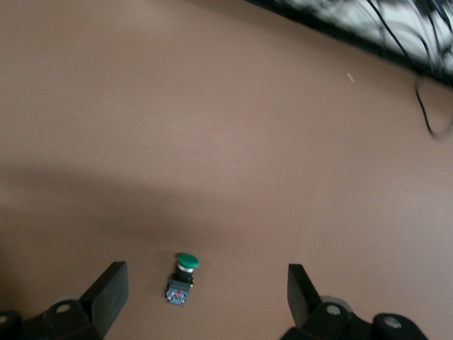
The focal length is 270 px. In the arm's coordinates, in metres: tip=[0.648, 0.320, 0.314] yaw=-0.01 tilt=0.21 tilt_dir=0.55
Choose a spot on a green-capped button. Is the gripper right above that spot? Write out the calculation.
Green-capped button: pixel (182, 277)
Going straight down, the gripper lands at: (188, 205)
Offset right in the image ≈ -0.012 m
Offset up in the image ≈ -0.119 m
Image right, in the arm's axes = (cos(yaw), sin(yaw)) = (cos(-0.01), sin(-0.01)) = (1.000, -0.010)
Image up, in the arm's axes = (-sin(yaw), cos(yaw)) = (0.010, 1.000)
Move = offset right × image right + offset up × image up = -0.012 × (1.000, -0.010) + (-0.119) × (0.010, 1.000) = (-0.013, -0.119) m
Goal = tip + move = (0.648, 0.320) + (-0.013, -0.119) = (0.635, 0.201) m
Length of the move = √((-0.013)² + (-0.119)²) = 0.120 m
Lined up (within 0.02 m)? 0.120 ≥ 0.02, so no
